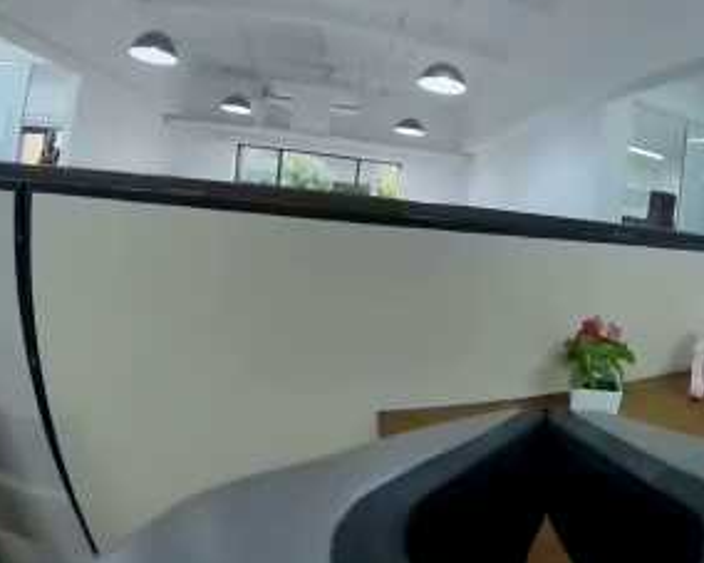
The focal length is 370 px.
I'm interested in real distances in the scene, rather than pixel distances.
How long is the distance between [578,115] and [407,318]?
3.62 m

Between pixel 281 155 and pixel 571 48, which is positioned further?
pixel 281 155

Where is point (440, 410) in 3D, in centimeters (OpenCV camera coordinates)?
(11.2, 18.4, 52.0)

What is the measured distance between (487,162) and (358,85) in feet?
8.10

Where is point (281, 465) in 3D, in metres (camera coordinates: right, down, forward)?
(-0.111, 0.252, 0.546)

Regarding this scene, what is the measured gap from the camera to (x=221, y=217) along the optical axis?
0.48m

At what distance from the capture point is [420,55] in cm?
455.9

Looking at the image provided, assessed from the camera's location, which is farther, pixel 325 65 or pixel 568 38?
pixel 325 65

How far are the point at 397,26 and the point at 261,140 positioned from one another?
274.5 centimetres

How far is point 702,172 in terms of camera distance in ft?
8.75

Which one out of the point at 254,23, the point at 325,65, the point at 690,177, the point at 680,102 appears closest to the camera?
the point at 680,102

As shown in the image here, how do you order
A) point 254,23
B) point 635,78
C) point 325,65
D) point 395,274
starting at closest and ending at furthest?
point 395,274 < point 635,78 < point 254,23 < point 325,65

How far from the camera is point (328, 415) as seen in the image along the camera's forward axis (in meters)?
0.53

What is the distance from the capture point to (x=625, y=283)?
49.3cm

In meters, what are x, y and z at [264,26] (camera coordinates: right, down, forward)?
(-1.439, -3.244, 4.668)

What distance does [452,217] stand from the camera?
1.610ft

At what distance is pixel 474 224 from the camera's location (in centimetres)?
48.5

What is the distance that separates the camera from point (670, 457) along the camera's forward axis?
5.6 cm

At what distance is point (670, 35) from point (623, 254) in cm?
255.9

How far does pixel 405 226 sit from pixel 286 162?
582.5cm

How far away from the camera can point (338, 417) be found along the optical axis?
1.745 ft

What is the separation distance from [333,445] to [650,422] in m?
0.45

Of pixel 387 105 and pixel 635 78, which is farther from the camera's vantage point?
pixel 387 105
